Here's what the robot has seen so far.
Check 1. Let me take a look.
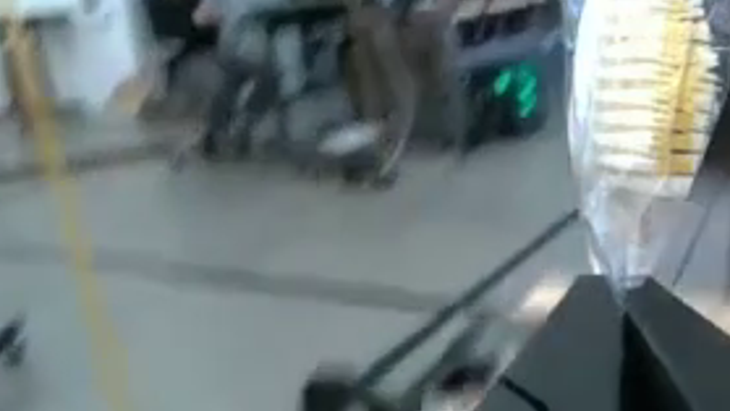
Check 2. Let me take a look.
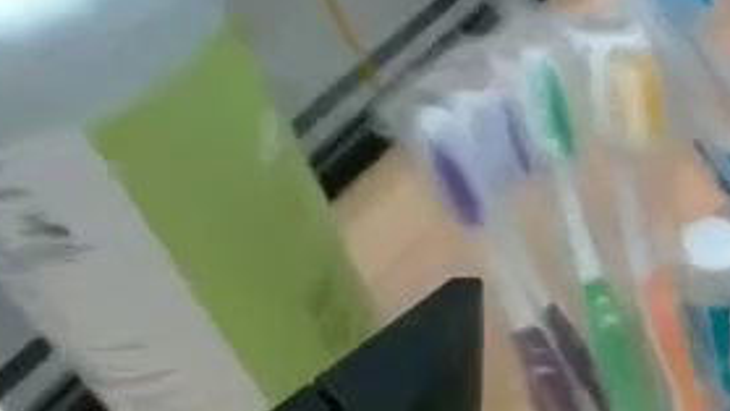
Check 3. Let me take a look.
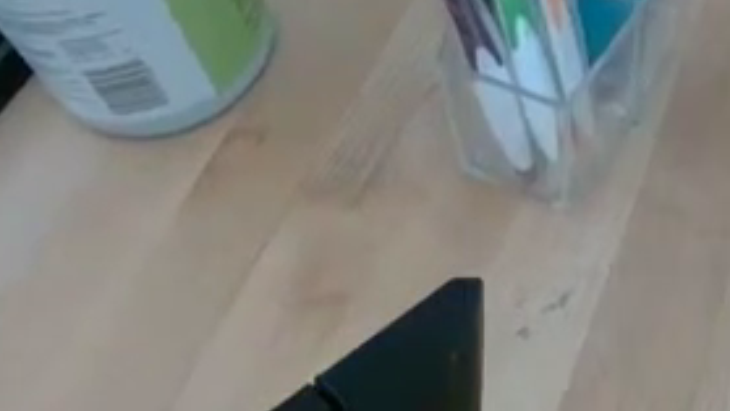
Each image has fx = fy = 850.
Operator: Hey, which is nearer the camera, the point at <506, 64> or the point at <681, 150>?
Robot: the point at <506, 64>
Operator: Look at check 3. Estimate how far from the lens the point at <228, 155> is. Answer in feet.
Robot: about 1.3 feet
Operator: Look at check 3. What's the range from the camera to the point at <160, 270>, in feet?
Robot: about 1.2 feet
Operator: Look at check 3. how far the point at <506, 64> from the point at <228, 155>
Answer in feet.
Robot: about 0.5 feet
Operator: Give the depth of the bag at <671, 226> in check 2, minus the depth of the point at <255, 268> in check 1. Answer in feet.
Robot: -10.9 feet
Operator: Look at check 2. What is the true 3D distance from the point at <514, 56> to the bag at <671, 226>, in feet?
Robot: about 0.2 feet
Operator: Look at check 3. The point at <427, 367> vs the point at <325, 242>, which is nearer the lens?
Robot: the point at <427, 367>
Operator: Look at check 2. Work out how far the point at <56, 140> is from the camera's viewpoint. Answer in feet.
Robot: about 0.8 feet
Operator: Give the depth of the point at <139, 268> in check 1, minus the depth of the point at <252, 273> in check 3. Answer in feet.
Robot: 11.1 feet
